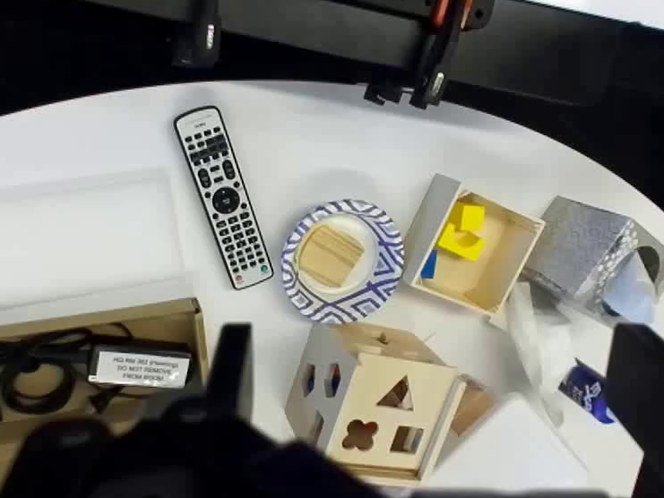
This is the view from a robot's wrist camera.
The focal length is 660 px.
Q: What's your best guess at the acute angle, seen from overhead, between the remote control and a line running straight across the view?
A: 74°
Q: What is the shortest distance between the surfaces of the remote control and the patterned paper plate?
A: 0.3 inches
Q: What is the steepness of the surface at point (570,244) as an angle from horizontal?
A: 88°
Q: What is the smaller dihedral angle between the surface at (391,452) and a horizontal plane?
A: 7°
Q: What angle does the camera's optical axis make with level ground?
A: 65°
